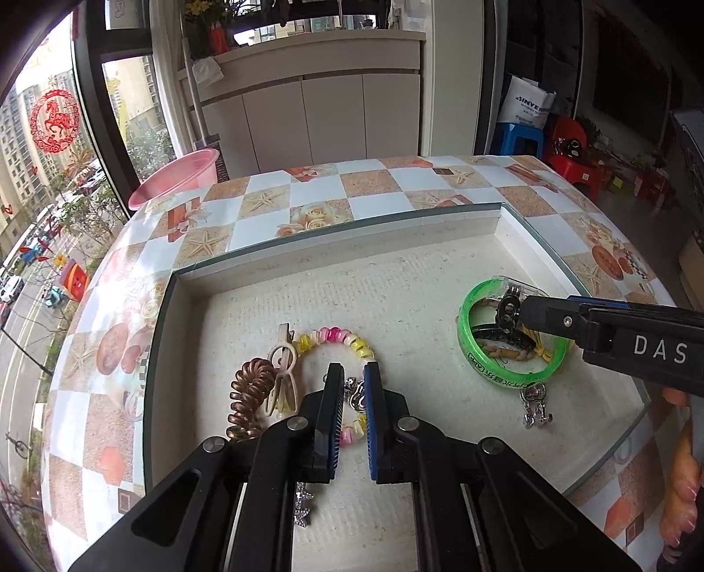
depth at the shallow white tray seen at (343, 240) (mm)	201
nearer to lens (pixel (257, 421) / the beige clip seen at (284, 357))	pixel (257, 421)
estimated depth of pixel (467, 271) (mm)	201
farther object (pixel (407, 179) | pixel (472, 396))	pixel (407, 179)
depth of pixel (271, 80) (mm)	899
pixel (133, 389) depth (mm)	145
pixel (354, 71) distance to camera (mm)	927
